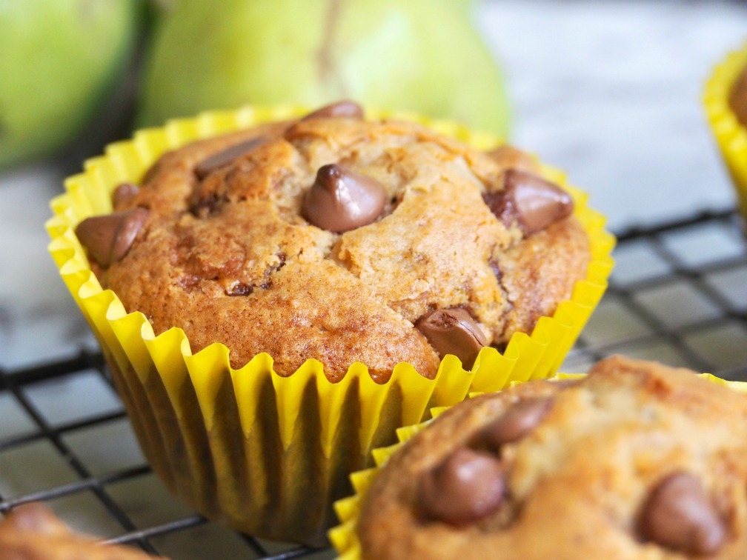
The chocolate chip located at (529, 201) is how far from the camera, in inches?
7.0 in.
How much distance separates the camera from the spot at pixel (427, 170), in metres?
0.177 m.
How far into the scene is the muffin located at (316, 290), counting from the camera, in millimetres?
165 mm.
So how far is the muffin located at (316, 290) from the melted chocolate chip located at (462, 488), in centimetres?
3.9 cm.
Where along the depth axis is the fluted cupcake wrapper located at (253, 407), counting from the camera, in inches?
6.4 in.
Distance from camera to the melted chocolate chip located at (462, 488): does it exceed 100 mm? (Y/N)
Y.
